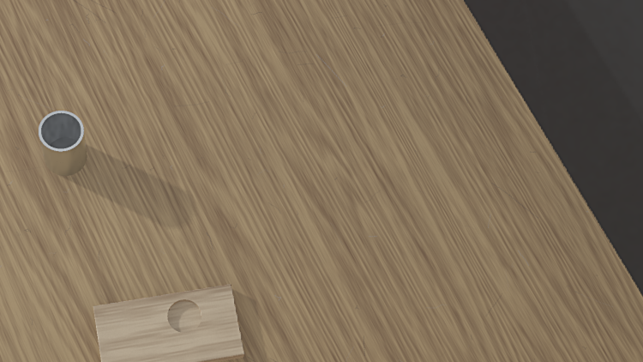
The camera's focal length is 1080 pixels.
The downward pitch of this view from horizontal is 67°.
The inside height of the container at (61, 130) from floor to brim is 4.3 cm.
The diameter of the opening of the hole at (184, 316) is 2.4 cm.
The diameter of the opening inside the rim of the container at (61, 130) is 2.8 cm.
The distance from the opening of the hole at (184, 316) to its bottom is 0.5 cm.
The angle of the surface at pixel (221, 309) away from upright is 90°.
